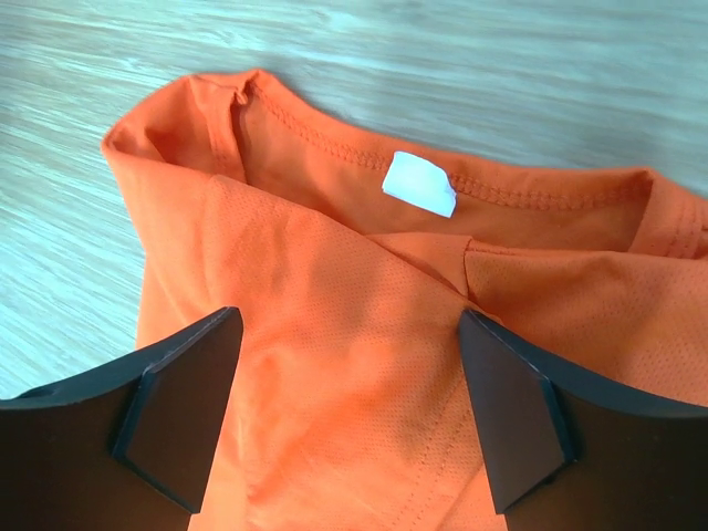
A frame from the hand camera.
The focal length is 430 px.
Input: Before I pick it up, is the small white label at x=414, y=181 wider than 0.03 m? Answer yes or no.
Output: no
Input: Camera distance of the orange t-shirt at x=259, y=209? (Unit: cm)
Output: It's about 15.7 cm away.
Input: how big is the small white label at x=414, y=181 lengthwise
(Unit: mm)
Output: I make the small white label at x=414, y=181 about 25 mm.
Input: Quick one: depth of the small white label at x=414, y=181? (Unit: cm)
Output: Approximately 14.7 cm.
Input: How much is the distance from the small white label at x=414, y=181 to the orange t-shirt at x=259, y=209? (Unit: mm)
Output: I get 56 mm.
